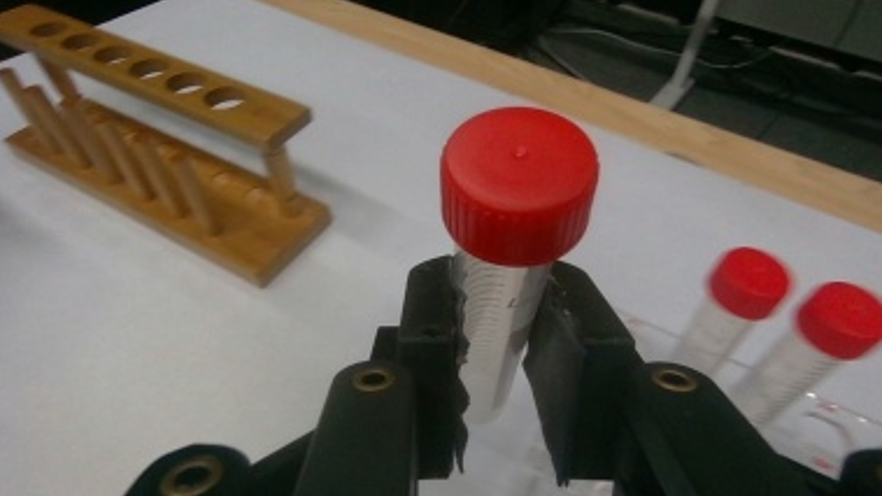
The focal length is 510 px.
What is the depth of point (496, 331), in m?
0.09
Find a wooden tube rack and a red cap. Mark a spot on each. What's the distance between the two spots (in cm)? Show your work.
Wooden tube rack: pixel (236, 213), depth: about 31.8 cm
Red cap: pixel (517, 157), depth: about 6.3 cm
Difference across the image: about 14.2 cm
Depth difference = 31.8 - 6.3 = 25.5 cm
Straight-line distance = sqrt(difference across the image^2 + depth difference^2) = sqrt(14.2^2 + 25.5^2) = 29.2 cm
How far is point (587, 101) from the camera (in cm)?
47.9
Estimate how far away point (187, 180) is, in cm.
27.1
